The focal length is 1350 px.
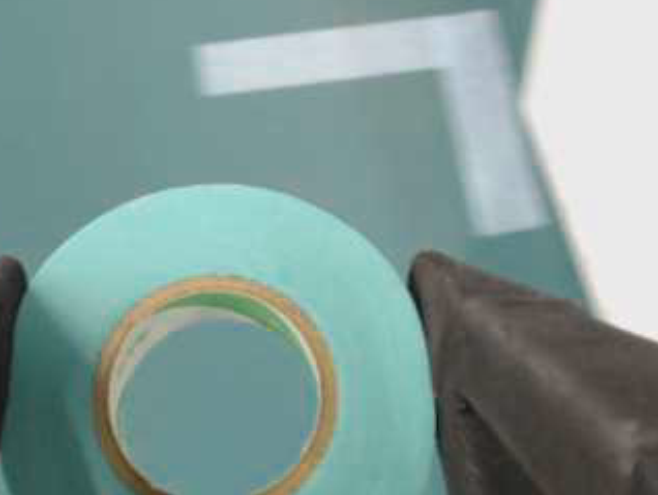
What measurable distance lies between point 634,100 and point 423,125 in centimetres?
10.1

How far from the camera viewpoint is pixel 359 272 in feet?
0.520

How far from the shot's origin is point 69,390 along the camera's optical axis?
15.2cm

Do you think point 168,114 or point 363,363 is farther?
point 168,114

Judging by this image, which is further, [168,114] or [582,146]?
[168,114]

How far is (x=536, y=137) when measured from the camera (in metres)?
0.383

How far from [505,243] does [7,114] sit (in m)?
0.144

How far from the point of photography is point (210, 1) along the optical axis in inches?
15.70

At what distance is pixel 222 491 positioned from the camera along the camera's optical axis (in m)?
0.334

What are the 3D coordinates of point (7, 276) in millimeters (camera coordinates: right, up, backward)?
(-35, -3, -144)

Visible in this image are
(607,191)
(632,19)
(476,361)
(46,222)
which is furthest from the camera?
(46,222)

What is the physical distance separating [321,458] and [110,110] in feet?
0.802

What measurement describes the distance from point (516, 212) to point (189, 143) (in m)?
0.092

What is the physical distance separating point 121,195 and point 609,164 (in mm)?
131

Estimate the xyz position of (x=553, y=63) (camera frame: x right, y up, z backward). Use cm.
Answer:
(5.7, 4.7, -34.8)

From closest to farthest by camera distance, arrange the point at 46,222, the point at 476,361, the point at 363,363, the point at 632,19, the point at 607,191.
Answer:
the point at 476,361 < the point at 363,363 < the point at 632,19 < the point at 607,191 < the point at 46,222

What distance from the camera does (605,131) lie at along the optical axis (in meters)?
0.317

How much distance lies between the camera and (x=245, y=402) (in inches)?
13.56

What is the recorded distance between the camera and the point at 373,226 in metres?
0.369

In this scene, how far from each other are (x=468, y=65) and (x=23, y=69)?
0.129 m

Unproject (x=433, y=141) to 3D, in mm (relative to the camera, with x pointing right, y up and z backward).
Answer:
(29, 30, -382)

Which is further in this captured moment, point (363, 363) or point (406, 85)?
point (406, 85)

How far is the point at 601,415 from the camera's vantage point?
104 millimetres
